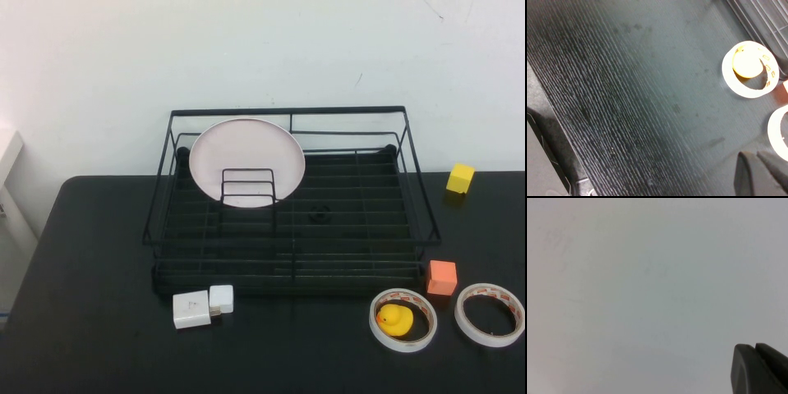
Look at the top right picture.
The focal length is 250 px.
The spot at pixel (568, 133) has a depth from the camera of 32 centimeters.
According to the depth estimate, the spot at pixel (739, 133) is 38 centimeters from the camera.
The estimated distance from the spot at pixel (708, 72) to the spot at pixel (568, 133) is 23 centimeters.
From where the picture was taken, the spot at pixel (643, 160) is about 34 centimeters away.
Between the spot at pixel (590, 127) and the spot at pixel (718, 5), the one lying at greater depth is the spot at pixel (718, 5).
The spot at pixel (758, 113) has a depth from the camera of 40 centimeters.
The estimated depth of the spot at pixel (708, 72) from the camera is 40 centimeters.
